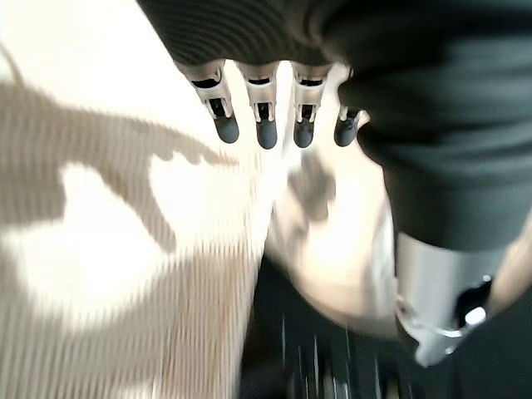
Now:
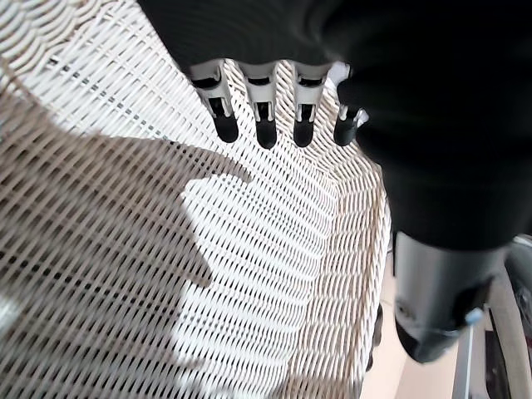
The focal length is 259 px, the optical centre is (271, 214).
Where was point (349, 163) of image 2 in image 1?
hidden
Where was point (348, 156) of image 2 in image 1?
hidden
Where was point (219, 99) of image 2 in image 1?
on the gripper
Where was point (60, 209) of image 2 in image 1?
out of view
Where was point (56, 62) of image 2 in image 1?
out of view
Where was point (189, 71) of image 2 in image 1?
on the gripper
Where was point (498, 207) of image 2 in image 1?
on the gripper
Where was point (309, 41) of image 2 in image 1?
on the gripper
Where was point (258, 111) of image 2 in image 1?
on the gripper
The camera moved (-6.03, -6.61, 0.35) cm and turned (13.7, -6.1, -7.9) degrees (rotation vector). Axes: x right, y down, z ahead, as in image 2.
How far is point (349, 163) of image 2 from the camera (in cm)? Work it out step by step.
Match in image 1: hidden, so can't triangulate
Depth ≈ 29.3 cm
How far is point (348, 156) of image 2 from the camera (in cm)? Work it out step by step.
Match in image 1: hidden, so can't triangulate
Depth ≈ 28.7 cm
